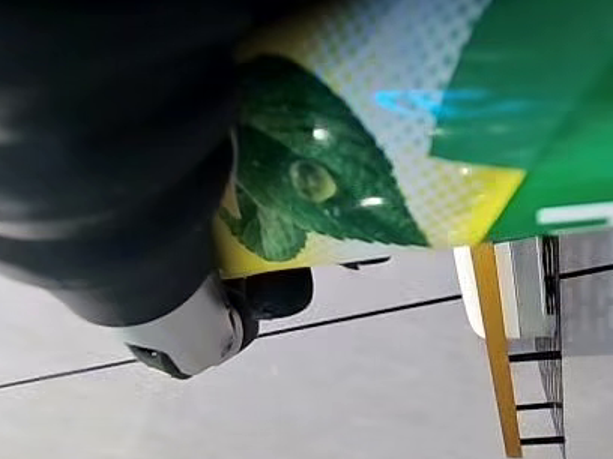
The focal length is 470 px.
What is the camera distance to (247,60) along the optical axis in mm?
77

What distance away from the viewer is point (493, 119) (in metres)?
0.071

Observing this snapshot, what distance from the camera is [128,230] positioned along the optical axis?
2.73 inches

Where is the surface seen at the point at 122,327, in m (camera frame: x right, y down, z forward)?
(-0.031, 0.017, 0.079)

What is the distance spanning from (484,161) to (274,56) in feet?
0.114

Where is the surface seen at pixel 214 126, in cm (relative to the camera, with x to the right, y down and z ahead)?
(-1.4, -1.5, 7.5)

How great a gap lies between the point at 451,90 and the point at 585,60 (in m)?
0.020

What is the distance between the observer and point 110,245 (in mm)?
69

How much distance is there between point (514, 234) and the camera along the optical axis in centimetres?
7.0

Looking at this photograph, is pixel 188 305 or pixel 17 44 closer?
pixel 17 44

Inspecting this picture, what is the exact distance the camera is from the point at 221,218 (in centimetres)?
8.8

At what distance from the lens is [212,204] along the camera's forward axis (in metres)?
0.080

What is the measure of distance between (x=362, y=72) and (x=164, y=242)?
0.039 metres

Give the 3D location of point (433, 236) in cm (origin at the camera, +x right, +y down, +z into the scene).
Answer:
(2.0, 0.1, 7.6)

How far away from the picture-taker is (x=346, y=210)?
7.9cm

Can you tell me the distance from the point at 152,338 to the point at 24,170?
0.034m

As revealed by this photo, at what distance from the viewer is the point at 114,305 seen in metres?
0.076

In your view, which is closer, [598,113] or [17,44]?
[17,44]

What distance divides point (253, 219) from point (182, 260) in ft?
0.049

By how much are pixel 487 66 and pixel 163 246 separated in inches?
2.25
